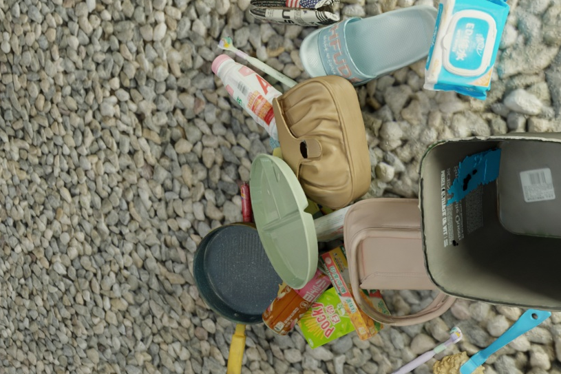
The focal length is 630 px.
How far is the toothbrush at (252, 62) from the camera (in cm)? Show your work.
Opposite edges: (219, 40), (295, 85)
True size parallel to the image plane ≈ 15.5 cm
Apparent size = √((295 − 219)² + (85 − 40)²) = 88 px
Distance from the camera = focal length × true size ÷ apparent size = 630 × 15.5 ÷ 88 = 111.0 cm
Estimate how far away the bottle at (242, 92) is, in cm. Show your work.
Opposite edges: (211, 68), (278, 136)
True size parallel to the image plane ≈ 16.7 cm
Apparent size = √((278 − 211)² + (136 − 68)²) = 95 px
Distance from the camera = focal length × true size ÷ apparent size = 630 × 16.7 ÷ 95 = 110.7 cm
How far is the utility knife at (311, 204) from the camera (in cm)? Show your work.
Opposite edges: (269, 141), (318, 217)
True size parallel to the image plane ≈ 15.5 cm
Apparent size = √((318 − 269)² + (217 − 141)²) = 90 px
Distance from the camera = focal length × true size ÷ apparent size = 630 × 15.5 ÷ 90 = 108.5 cm
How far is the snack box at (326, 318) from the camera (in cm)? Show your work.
Opposite edges: (324, 291), (346, 334)
True size parallel to the image plane ≈ 8.7 cm
Apparent size = √((346 − 324)² + (334 − 291)²) = 48 px
Distance from the camera = focal length × true size ÷ apparent size = 630 × 8.7 ÷ 48 = 114.2 cm
